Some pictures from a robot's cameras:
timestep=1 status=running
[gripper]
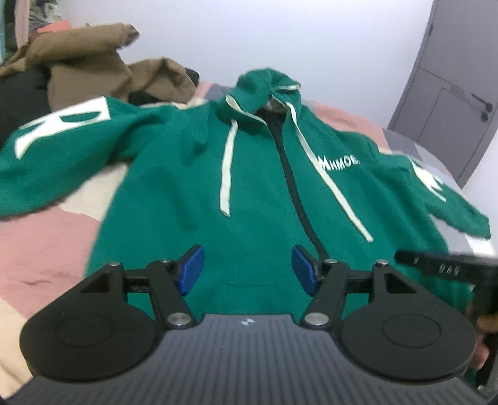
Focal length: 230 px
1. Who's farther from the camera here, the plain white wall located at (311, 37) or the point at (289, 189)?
plain white wall located at (311, 37)
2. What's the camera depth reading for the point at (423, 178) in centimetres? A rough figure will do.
53
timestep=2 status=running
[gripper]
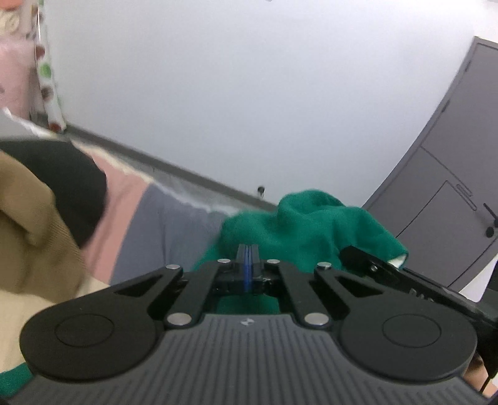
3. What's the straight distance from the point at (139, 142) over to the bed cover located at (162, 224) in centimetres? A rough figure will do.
104
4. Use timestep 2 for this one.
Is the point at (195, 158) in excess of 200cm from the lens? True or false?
False.
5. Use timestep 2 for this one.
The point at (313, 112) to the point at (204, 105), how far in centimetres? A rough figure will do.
55
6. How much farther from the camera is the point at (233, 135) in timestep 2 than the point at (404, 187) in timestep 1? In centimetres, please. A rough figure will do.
79
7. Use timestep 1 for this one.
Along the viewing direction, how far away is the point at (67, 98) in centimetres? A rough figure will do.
29
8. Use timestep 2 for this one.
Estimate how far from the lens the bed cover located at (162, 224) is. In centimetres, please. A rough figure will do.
27
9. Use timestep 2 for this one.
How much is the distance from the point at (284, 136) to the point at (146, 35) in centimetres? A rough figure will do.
87
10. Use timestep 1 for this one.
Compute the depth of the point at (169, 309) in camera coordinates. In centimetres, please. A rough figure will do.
7
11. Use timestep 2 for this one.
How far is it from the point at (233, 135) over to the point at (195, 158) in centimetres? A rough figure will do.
24
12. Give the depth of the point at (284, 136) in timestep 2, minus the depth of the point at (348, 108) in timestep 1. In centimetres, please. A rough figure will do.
-38
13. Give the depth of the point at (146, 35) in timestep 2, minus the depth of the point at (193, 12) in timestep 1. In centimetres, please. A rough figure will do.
-35
